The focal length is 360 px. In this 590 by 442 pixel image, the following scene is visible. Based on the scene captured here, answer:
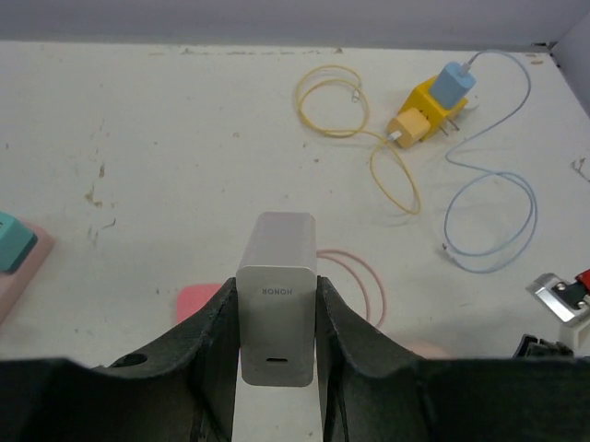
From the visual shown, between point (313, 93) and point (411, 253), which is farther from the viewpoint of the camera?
point (313, 93)

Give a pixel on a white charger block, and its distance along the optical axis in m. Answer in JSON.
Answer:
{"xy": [275, 285], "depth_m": 0.124}

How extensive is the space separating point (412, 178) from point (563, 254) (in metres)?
0.238

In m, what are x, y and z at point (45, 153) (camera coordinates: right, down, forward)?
(-0.284, -0.079, 0.395)

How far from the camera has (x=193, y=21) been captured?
51.2cm

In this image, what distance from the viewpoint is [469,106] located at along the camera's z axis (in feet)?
1.871

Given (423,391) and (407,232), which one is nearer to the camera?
(423,391)

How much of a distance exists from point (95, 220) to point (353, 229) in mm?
289

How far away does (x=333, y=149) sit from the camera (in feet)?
1.585

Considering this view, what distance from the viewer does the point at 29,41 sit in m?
0.453

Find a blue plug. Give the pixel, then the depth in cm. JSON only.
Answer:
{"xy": [453, 83], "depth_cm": 45.1}

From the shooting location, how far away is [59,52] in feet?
1.488

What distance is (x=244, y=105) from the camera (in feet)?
1.581

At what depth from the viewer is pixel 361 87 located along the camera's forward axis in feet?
1.780

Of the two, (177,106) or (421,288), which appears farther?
(177,106)

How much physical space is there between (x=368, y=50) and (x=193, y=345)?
1.979ft

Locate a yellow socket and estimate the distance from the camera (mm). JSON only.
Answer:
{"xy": [425, 99], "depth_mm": 483}

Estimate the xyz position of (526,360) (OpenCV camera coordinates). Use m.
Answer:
(0.022, 0.013, 0.034)

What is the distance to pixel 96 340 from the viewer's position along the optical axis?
0.332 meters

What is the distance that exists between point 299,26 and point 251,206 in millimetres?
324
